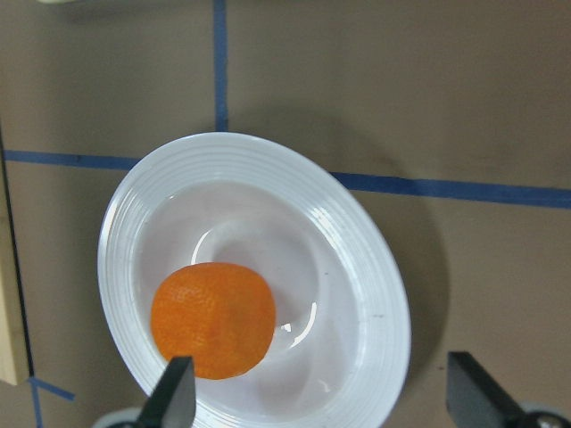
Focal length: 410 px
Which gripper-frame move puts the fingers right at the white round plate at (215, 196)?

60 millimetres left; 60 millimetres up; 117 millimetres forward

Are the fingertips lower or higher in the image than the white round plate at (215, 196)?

lower

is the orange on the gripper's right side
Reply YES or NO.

NO

